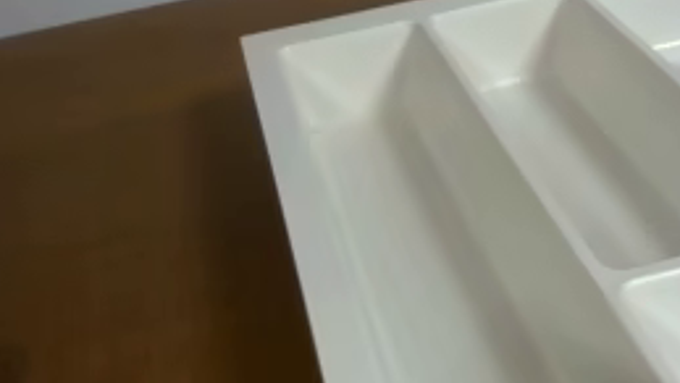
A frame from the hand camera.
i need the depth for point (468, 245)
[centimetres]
36.5 centimetres
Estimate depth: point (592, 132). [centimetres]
41.6 centimetres
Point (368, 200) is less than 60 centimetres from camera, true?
yep
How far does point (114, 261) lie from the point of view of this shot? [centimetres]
38.7 centimetres
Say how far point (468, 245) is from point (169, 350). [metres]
0.130 metres
